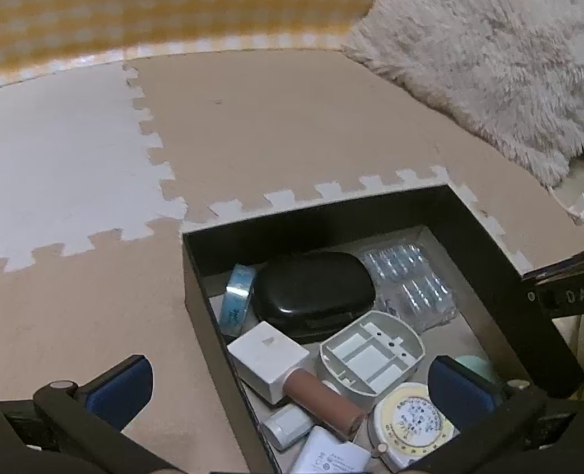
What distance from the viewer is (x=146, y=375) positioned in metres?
0.127

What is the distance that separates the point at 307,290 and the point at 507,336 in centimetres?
14.8

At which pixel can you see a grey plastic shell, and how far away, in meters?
(370, 357), 0.241 meters

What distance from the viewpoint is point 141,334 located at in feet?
0.811

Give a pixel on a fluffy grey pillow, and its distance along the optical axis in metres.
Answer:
(515, 22), 0.406 metres

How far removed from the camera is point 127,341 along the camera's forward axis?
0.793 ft

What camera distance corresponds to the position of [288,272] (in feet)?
0.860

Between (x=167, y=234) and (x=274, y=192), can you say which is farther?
(x=274, y=192)

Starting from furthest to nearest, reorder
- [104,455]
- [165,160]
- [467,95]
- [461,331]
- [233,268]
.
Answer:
1. [467,95]
2. [165,160]
3. [461,331]
4. [233,268]
5. [104,455]

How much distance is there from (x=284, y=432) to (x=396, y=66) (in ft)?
1.610

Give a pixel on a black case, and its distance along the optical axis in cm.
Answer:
(317, 287), 25.9 cm

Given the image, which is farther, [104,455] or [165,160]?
[165,160]

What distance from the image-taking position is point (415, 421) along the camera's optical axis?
220mm

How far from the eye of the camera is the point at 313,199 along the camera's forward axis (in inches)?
14.15

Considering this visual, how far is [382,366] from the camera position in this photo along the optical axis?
237 mm

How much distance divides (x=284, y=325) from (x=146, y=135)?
243 mm

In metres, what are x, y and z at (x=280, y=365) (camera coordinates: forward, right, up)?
(0.217, -0.006, -0.069)

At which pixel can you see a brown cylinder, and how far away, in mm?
(325,402), 199 mm

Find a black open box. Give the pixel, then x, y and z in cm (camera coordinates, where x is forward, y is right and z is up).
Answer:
(202, 296), at (19.9, -4.4, -2.9)

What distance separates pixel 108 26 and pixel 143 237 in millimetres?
308

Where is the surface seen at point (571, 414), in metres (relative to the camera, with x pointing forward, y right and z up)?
(0.075, 0.065, -0.040)

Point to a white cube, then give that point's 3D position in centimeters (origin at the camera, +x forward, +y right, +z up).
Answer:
(269,355), at (22.4, -1.2, -6.5)

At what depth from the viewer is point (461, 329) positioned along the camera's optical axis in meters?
0.293
